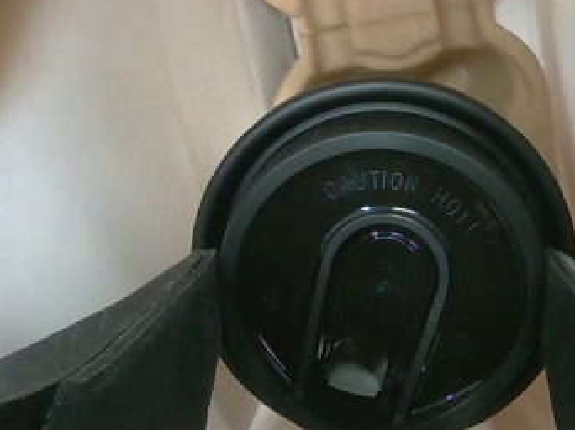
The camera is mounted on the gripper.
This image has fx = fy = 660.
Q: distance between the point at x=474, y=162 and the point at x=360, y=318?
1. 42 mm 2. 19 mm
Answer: 1.
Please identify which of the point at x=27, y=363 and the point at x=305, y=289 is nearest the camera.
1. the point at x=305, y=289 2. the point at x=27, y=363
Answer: 2.
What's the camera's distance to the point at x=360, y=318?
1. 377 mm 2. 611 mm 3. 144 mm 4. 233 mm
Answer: 3.
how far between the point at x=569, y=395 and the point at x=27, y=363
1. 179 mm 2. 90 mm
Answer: 2.
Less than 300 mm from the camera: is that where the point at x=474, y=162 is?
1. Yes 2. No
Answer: 1.
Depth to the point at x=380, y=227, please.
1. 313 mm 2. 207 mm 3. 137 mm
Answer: 3.
